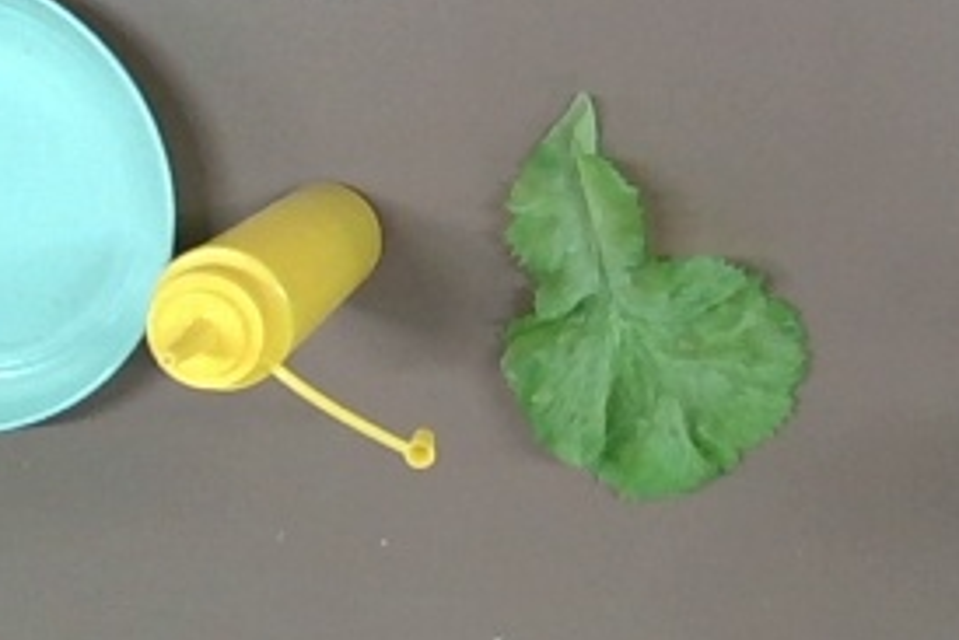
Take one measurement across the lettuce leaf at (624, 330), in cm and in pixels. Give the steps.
Real span ≈ 14.5 cm
Edges: (504, 206), (743, 453)
Apparent span = √((743 − 504)² + (453 − 206)²) = 344 px
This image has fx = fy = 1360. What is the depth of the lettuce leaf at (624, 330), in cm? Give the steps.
Distance = focal length × real span ÷ apparent span = 1360 × 14.5 ÷ 344 = 57.3 cm
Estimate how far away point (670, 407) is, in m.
0.567
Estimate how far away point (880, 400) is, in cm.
57.2
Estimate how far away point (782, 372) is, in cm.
56.6
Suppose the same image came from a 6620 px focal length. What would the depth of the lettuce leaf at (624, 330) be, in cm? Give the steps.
Distance = focal length × real span ÷ apparent span = 6620 × 14.5 ÷ 344 = 279.0 cm
